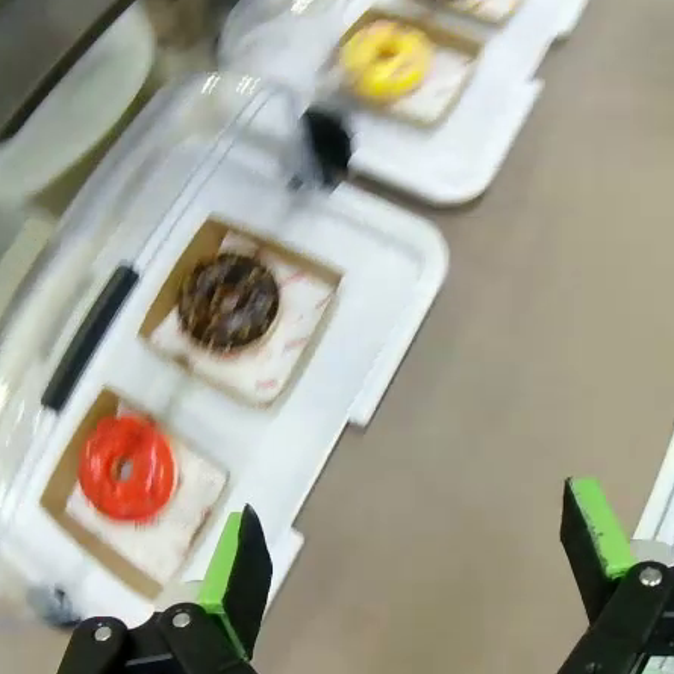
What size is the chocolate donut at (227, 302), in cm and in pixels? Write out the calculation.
Real span ≈ 9.1 cm
Edges: (197, 344), (259, 260)
Span in the image = √((259 - 197)² + (344 - 260)²) = 104 px
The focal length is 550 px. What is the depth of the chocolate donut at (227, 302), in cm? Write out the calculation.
Distance = focal length · real span / span in the image = 550 · 9.1 / 104 = 48.1 cm
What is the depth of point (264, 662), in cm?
39.3
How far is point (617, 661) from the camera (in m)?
0.070
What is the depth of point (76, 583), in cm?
38.6
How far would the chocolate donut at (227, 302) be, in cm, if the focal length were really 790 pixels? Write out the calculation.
Distance = focal length · real span / span in the image = 790 · 9.1 / 104 = 69.1 cm
